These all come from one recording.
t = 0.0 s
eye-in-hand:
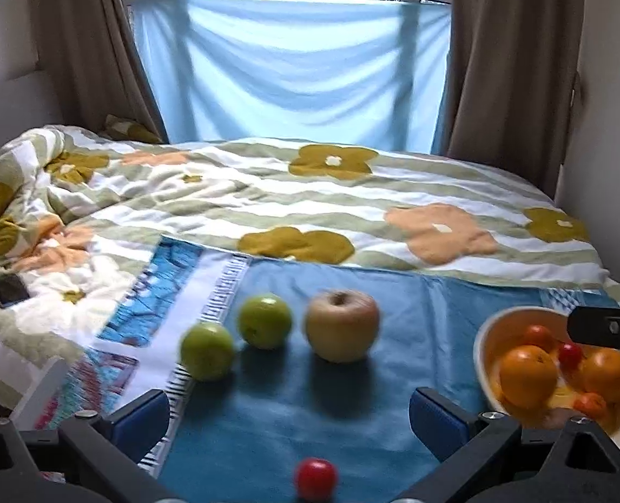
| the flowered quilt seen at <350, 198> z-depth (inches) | 43.5 |
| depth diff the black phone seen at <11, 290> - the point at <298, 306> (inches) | 11.4 |
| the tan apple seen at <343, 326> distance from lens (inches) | 14.0 |
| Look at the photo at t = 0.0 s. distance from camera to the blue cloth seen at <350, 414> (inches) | 13.1 |
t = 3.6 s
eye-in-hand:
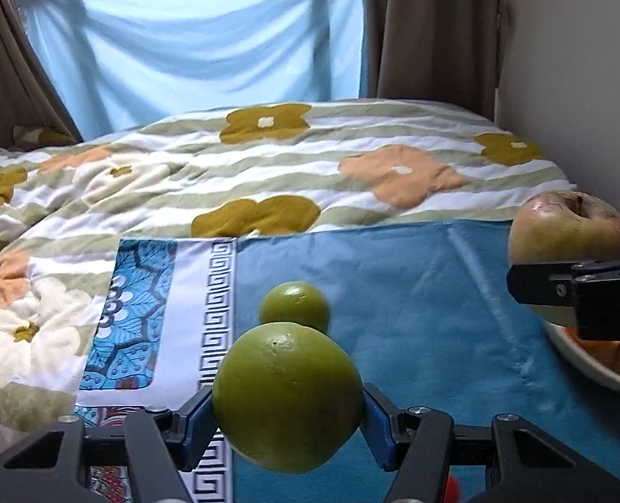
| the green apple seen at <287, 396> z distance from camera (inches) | 4.4 |
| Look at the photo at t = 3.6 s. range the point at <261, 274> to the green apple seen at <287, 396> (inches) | 11.2 |
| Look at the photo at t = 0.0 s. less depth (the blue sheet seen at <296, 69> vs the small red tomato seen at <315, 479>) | small red tomato |
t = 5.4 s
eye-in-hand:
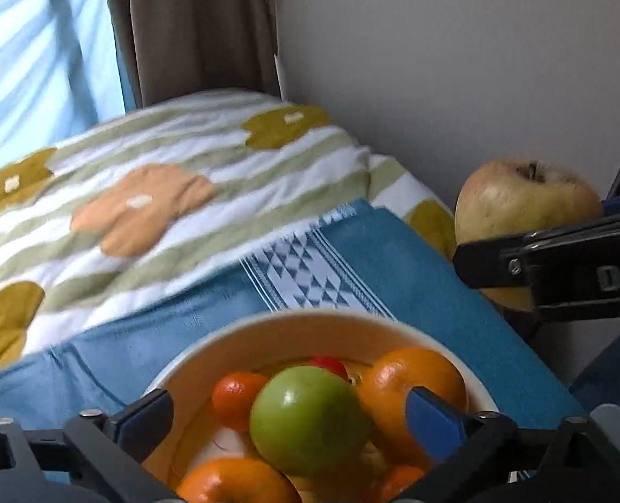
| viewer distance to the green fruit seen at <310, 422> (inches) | 6.4 |
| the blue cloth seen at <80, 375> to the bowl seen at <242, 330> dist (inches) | 5.1 |
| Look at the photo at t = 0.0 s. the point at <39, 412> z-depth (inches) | 11.2 |
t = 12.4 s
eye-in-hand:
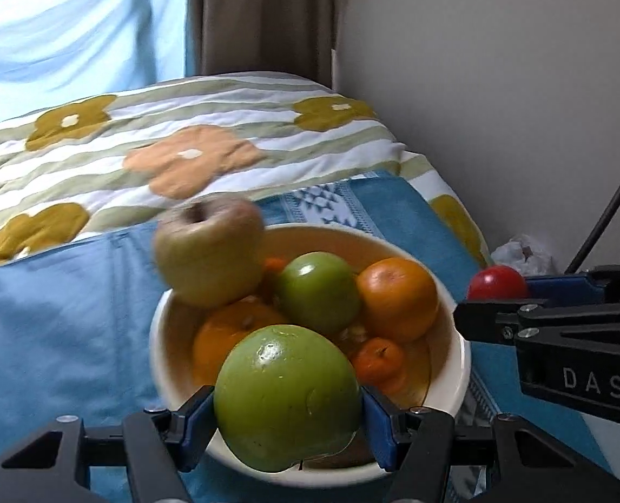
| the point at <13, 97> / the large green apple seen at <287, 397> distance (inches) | 65.4 |
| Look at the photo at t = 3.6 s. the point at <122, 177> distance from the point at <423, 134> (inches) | 33.2 |
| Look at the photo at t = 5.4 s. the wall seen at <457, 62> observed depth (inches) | 29.4 |
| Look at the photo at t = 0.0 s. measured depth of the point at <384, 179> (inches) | 47.8 |
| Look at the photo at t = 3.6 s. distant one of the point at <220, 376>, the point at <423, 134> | point at <423, 134> |
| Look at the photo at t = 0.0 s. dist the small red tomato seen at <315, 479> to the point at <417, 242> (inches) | 29.7 |
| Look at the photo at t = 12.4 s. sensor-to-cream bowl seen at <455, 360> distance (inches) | 9.4 |
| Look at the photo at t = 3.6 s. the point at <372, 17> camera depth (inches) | 53.0 |
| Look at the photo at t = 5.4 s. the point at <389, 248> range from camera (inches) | 12.8 |
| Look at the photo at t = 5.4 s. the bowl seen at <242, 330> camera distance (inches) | 9.2 |
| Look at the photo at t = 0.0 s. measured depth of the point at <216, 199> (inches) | 43.4 |
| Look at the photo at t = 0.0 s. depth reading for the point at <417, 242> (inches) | 37.1 |
